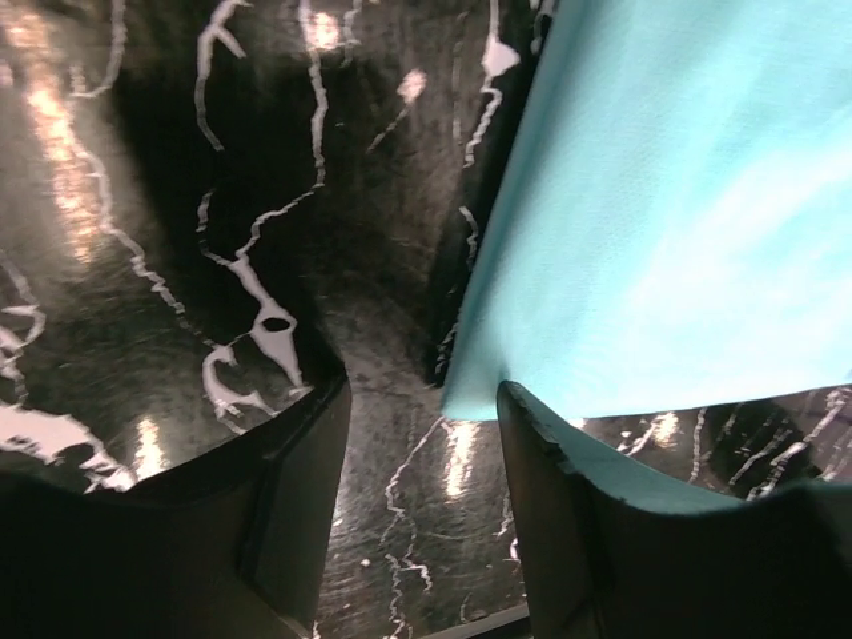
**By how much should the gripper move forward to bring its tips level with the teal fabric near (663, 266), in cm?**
2.7 centimetres.

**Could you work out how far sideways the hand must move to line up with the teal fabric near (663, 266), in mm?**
Right 69 millimetres.

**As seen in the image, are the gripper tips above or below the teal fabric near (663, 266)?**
Below.

